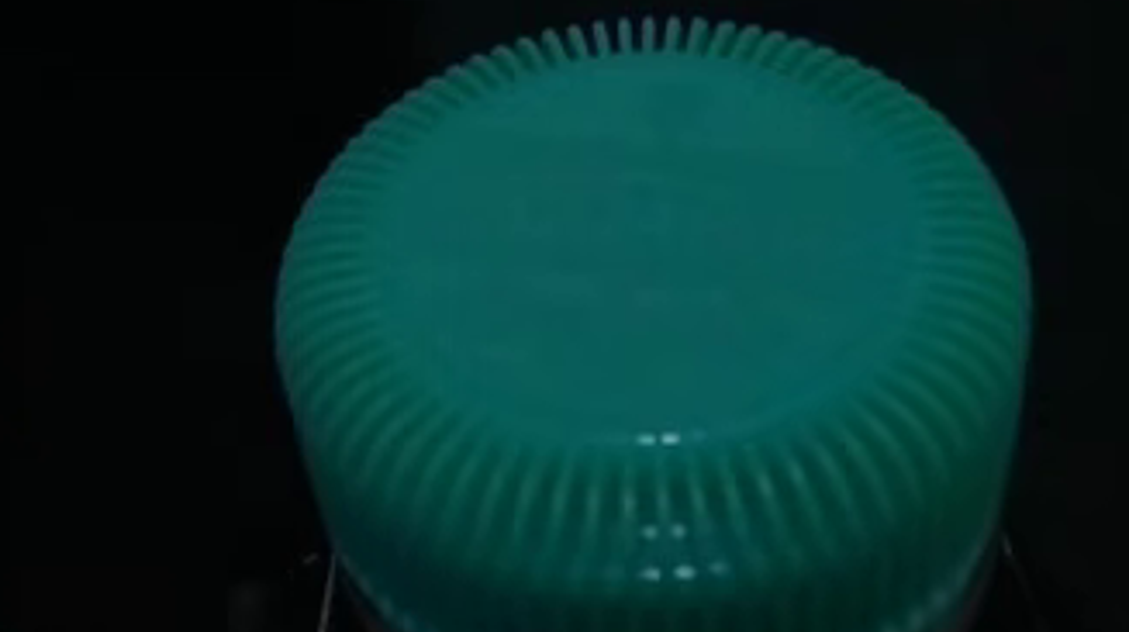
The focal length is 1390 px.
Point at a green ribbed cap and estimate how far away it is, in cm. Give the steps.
Location: (657, 302)
Endpoints: (284, 378), (1020, 378)
Size in pixels = 1020 - 284 = 736 px
Real size ≈ 3.5 cm
Depth = focal length · real size / size in pixels = 1390 · 3.5 / 736 = 6.6 cm
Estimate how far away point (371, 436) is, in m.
0.063
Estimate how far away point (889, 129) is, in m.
0.073
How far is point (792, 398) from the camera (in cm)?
6.0
